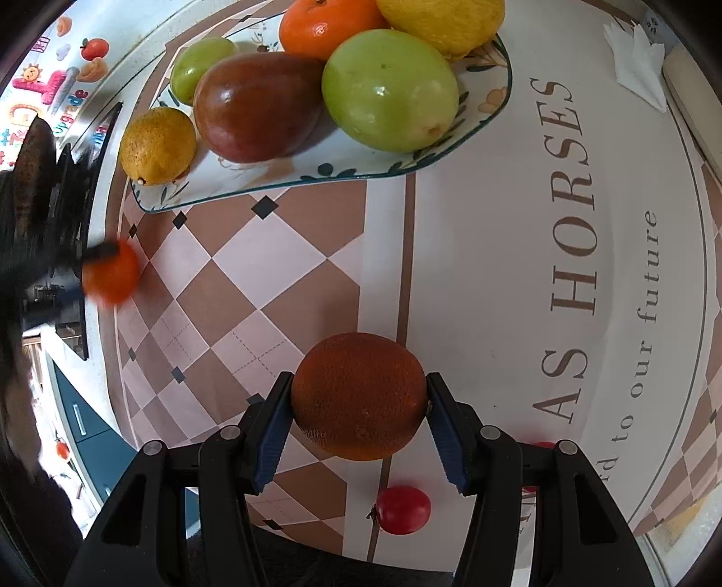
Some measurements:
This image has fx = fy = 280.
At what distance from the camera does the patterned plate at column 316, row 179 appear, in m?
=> About 0.108 metres from the camera.
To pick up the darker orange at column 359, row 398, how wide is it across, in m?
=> My estimate is 0.049 metres.
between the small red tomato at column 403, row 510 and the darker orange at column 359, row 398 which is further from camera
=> The small red tomato is the more distant one.
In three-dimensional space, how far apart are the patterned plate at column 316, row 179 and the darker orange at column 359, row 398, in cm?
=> Close to 8.8 centimetres.
